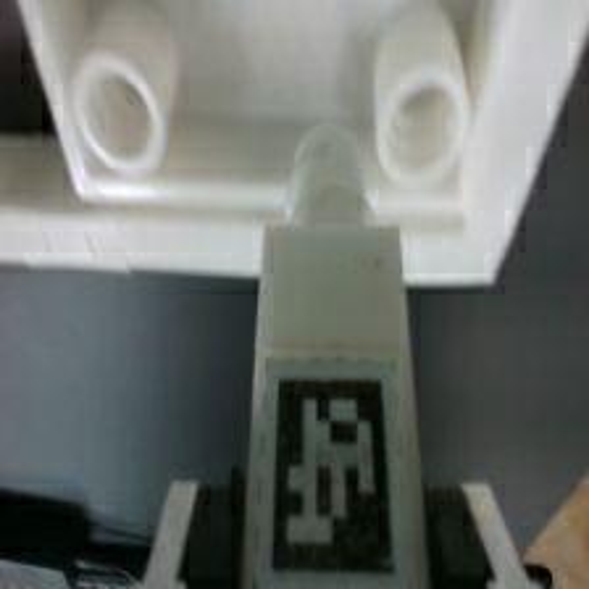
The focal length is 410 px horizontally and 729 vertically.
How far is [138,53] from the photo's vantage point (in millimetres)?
154

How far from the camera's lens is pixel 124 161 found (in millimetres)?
169

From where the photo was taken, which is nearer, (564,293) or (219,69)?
(219,69)

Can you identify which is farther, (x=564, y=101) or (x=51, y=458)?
(x=51, y=458)

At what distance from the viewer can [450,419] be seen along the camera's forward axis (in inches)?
12.32

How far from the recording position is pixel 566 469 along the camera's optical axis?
1.123 feet

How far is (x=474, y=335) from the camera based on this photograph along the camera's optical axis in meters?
0.264

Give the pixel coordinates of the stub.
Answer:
(327, 180)

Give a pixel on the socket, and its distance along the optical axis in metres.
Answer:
(422, 106), 0.165 metres

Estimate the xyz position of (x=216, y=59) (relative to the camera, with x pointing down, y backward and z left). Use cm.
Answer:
(-5.6, -17.9, 3.5)

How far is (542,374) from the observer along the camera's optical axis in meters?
0.281

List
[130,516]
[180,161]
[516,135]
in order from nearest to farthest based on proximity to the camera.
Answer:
[516,135]
[180,161]
[130,516]

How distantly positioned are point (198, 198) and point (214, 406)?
0.525 feet

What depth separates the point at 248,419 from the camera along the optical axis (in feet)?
1.073

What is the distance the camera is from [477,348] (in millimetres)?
270

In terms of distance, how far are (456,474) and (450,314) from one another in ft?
0.441

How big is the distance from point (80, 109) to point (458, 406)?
10.30 inches

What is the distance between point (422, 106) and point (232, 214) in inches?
3.31

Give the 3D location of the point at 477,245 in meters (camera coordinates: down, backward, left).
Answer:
(-0.011, -0.184, -0.079)
